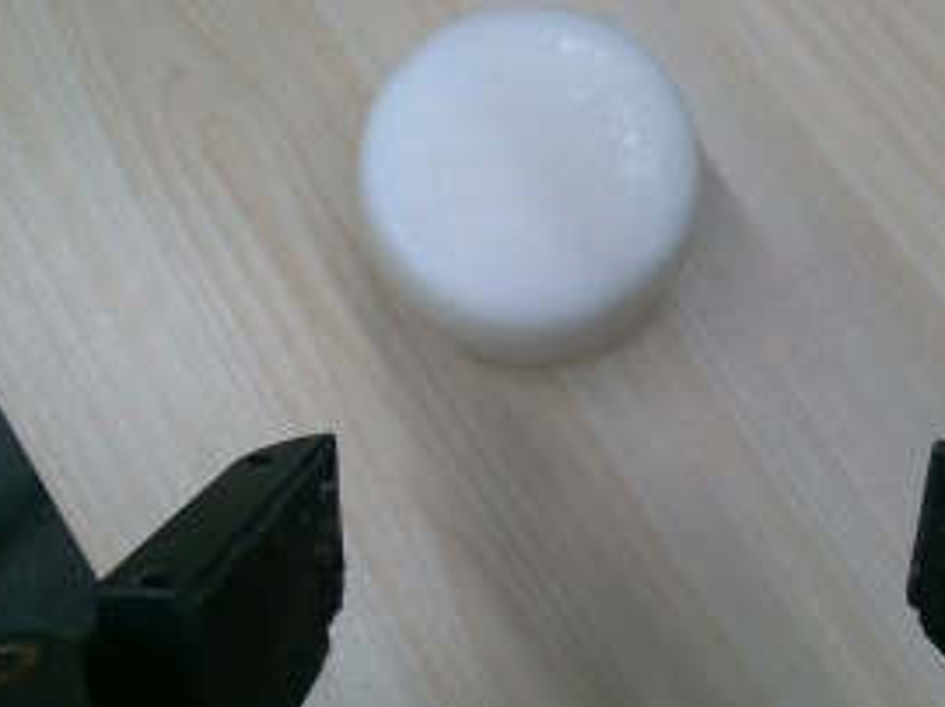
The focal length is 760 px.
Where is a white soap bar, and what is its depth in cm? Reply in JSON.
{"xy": [530, 166], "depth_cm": 13.7}
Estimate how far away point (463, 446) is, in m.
0.167
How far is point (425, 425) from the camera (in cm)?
16.7
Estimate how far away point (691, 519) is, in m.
0.167
